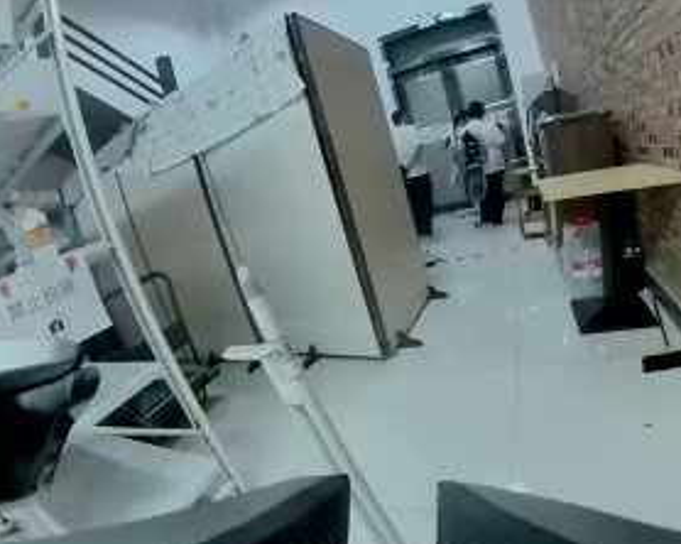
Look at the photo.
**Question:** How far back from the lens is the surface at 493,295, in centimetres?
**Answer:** Roughly 237.2 cm from the viewpoint.

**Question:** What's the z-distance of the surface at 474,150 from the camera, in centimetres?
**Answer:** Approximately 412.6 cm.

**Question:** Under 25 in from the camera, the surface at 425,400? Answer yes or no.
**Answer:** no

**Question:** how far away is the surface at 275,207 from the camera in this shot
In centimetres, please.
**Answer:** It's about 200.6 cm away.

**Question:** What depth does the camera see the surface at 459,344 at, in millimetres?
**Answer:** The surface at 459,344 sits about 1889 mm away.

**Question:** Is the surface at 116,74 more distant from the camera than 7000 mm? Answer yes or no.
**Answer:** no

